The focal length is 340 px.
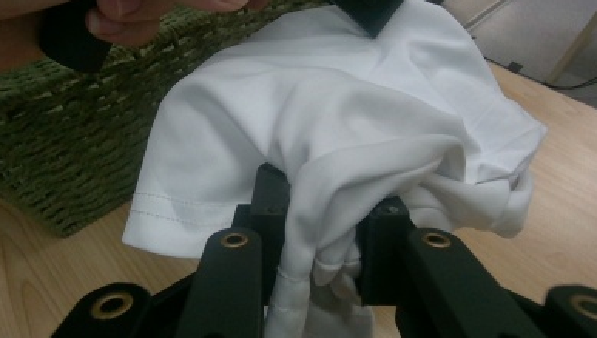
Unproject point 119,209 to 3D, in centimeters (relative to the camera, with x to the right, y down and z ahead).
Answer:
(-14.1, 3.2, 26.0)

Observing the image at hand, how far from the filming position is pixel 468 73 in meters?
0.154

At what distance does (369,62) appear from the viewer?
0.437ft

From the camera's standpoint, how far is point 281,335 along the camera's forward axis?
77mm

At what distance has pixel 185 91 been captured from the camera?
0.367ft

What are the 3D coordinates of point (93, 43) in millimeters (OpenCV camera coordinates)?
(-79, -48, 126)

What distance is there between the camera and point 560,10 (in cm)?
181.3

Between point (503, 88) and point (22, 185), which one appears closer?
point (22, 185)

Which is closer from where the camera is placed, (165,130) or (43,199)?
(165,130)

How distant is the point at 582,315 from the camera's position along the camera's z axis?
0.177 feet

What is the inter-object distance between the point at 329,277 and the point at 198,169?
0.053 metres

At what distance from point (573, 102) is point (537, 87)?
1.37 inches

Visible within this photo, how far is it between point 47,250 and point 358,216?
25.6 cm

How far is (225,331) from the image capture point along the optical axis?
0.157ft

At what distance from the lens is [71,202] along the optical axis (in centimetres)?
22.8

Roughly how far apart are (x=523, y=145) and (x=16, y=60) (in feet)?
0.630

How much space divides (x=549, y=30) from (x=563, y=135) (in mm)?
1827

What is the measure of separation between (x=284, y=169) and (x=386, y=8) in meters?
0.098

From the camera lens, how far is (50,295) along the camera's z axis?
217 millimetres

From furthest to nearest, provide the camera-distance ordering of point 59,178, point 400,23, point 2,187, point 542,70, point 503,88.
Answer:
point 542,70 → point 503,88 → point 59,178 → point 2,187 → point 400,23

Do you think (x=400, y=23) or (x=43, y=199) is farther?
(x=43, y=199)

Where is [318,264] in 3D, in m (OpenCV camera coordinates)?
(0.005, 0.023, 0.081)

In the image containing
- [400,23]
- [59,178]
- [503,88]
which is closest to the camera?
[400,23]
